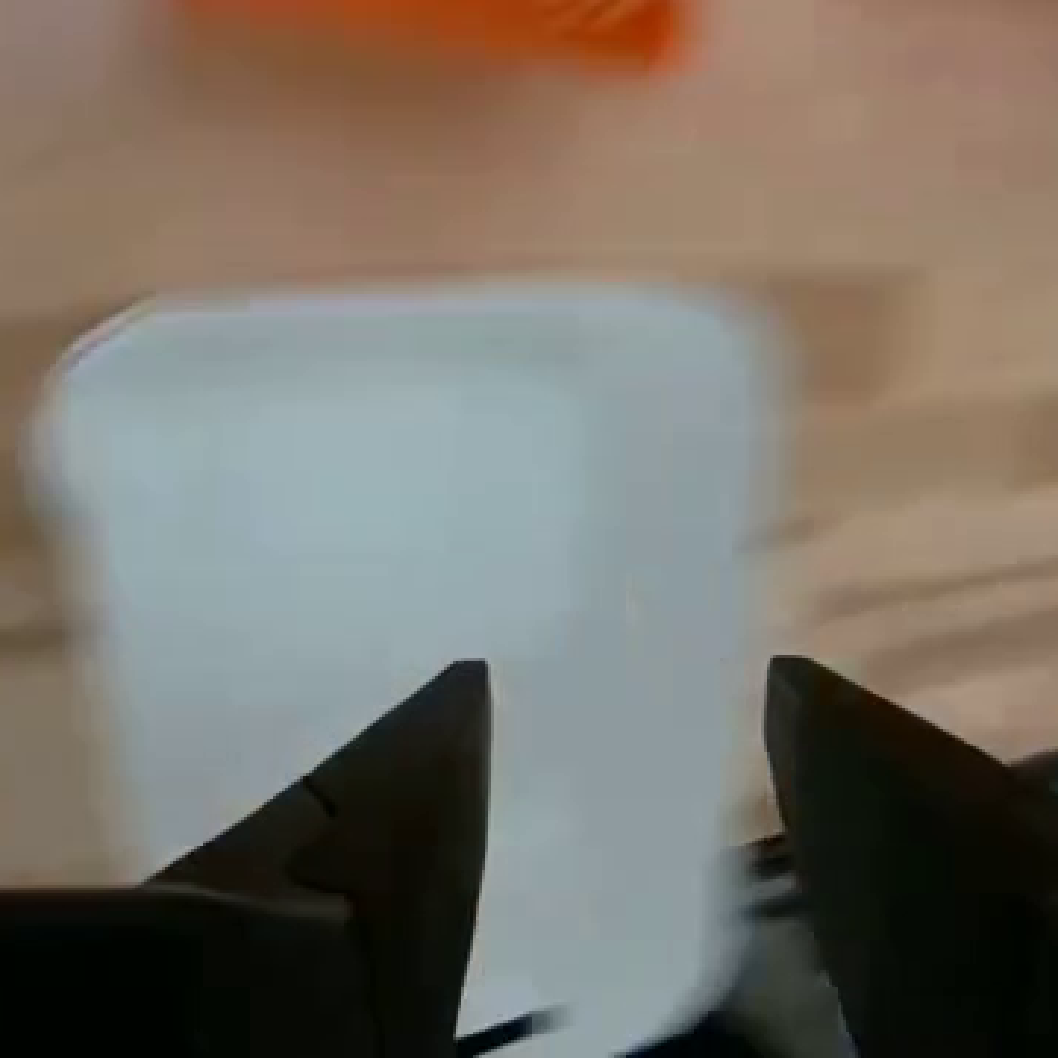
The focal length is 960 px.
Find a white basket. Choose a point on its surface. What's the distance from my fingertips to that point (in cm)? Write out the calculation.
Where the fingertips would meet: at (629, 706), depth ≈ 11.0 cm
White basket: at (401, 559), depth ≈ 30.9 cm
Ahead = object depth − fingertip depth = 30.9 − 11.0 = 19.9 cm
Right of the fingertips ≈ -5.5 cm
Down from the fingertips ≈ -1.3 cm
Straight-line distance = √(ahead² + right² + down²) = √(19.9² + (-5.5)² + (-1.3)²) = 20.7 cm
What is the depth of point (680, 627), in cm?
36.7
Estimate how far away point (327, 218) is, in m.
0.264
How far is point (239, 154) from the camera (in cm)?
24.9
